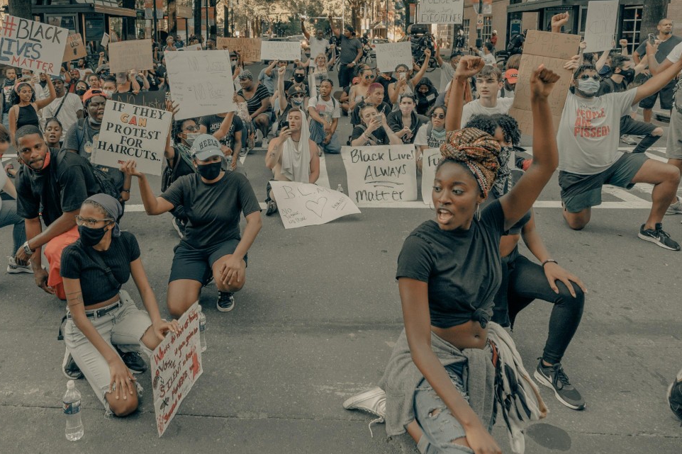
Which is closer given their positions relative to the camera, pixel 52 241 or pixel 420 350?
pixel 420 350

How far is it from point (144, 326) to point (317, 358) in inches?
43.9

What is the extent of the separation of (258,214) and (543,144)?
292 centimetres

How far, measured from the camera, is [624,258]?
21.8ft

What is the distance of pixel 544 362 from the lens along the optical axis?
4217 millimetres

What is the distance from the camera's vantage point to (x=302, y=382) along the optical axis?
4408mm

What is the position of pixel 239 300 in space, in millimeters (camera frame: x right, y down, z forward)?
(-808, 587, 5819)

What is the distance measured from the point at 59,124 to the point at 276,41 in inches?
346

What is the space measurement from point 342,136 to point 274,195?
22.4 ft

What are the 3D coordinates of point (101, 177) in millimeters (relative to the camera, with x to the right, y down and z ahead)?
(-1810, -378, 5447)

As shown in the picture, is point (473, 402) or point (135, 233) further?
point (135, 233)

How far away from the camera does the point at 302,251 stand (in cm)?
710

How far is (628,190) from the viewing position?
9296 mm

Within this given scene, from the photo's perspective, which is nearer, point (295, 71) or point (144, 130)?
point (144, 130)

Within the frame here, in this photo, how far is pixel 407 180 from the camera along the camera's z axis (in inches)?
328

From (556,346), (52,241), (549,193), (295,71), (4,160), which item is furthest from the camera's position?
(295,71)

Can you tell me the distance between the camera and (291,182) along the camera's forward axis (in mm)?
8088

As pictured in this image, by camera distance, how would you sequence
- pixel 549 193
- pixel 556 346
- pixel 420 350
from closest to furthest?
pixel 420 350 → pixel 556 346 → pixel 549 193

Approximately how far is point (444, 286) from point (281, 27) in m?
40.2

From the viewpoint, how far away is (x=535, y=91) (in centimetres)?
293

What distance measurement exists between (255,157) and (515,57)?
4.57 meters

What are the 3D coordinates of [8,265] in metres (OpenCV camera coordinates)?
(-2.99, 0.35, 6.56)

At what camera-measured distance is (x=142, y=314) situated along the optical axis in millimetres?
4654
